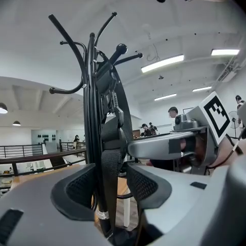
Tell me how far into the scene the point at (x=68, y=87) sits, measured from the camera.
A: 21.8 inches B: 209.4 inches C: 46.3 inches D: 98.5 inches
C: 46.3 inches
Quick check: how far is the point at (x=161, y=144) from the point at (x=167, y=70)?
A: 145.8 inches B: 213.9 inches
A: 145.8 inches
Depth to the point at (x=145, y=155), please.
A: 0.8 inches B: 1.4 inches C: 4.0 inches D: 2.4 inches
C: 4.0 inches
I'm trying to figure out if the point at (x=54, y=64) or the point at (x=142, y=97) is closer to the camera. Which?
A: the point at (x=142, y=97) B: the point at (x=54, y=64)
B: the point at (x=54, y=64)
